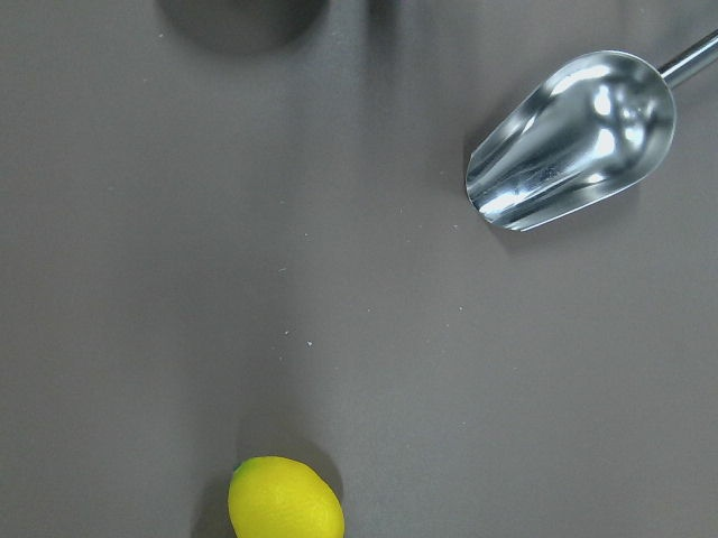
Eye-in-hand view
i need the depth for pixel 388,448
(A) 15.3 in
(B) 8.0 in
A
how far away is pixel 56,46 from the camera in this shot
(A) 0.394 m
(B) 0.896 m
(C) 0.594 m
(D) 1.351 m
A
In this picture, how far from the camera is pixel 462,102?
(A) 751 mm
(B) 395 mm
B
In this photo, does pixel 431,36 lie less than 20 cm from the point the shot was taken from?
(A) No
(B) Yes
A
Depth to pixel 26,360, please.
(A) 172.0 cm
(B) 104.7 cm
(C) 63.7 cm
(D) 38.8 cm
D
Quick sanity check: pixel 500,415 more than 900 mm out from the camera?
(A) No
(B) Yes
A
